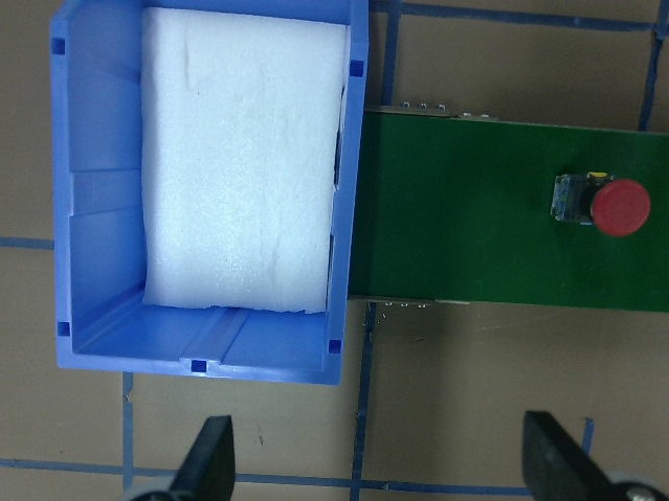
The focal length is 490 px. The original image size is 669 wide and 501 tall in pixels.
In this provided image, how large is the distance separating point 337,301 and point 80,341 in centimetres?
18.8

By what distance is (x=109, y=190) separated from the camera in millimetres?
376

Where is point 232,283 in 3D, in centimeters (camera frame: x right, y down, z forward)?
(-9.3, 3.1, 44.3)

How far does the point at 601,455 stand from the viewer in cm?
51.2

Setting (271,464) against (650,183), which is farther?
(271,464)

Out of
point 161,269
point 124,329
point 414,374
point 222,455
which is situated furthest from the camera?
point 414,374

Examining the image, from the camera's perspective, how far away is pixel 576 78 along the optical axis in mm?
447

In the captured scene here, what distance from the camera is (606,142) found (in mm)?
388

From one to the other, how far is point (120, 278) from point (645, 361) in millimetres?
515

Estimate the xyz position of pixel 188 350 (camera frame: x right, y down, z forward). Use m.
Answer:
(-0.107, 0.074, 0.358)

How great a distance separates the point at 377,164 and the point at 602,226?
0.168 metres

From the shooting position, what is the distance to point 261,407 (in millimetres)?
500

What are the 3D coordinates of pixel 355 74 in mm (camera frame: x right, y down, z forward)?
(13, -113, 313)

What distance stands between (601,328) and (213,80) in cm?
44.2

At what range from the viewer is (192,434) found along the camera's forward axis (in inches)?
19.86

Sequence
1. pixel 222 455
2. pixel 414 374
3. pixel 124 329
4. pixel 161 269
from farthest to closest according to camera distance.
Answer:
pixel 414 374 > pixel 161 269 > pixel 124 329 > pixel 222 455

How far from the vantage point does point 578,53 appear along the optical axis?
0.444 m

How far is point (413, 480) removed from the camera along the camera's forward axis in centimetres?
51.5

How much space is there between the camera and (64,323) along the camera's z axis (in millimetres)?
339

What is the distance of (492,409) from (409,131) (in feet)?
0.996

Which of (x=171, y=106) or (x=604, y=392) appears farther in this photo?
(x=604, y=392)

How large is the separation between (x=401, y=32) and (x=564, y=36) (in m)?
0.149

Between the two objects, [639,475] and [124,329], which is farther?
[639,475]
